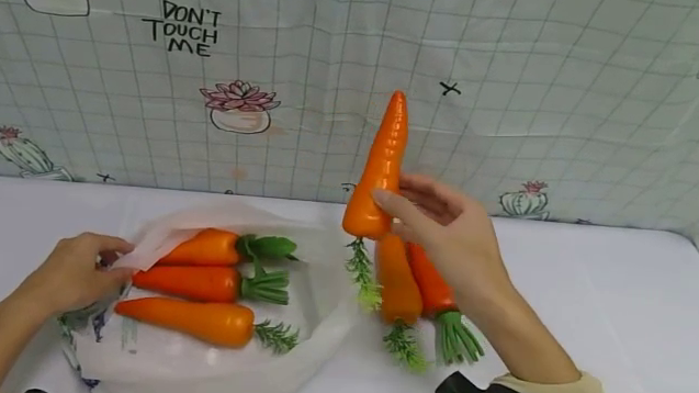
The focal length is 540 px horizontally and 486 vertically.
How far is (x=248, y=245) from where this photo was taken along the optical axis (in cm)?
56.9

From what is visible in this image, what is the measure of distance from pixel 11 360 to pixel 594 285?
62.7 centimetres

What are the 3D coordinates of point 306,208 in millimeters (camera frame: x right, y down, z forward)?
(-55, 17, 680)

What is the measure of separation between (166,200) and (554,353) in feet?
1.540

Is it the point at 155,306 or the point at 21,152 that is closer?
the point at 155,306

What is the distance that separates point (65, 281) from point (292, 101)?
29.0cm

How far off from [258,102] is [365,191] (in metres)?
0.166

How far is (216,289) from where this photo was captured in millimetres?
552

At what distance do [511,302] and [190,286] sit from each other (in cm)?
31.0

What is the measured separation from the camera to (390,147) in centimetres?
48.3

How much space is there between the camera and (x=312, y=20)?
47.0 cm

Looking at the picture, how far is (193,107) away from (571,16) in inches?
14.48

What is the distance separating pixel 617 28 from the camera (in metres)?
0.487

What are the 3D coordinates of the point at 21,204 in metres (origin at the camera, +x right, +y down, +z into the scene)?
(-0.395, 0.013, 0.603)

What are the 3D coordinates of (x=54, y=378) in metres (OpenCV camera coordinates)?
(-0.277, 0.192, 0.486)

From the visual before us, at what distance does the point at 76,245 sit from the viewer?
1.569 ft

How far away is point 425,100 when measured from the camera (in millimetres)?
544

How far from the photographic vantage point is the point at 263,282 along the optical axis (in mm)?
564

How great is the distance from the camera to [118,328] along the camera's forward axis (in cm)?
53.2

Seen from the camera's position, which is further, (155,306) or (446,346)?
(446,346)
